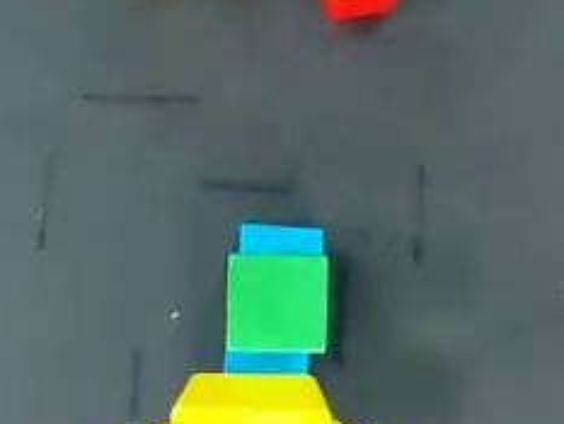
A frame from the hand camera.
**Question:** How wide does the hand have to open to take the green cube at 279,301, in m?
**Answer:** 0.030 m

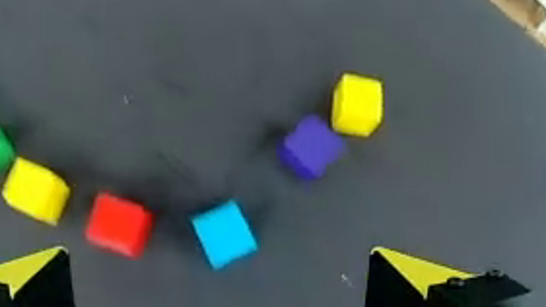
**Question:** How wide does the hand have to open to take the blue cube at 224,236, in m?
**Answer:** 0.032 m

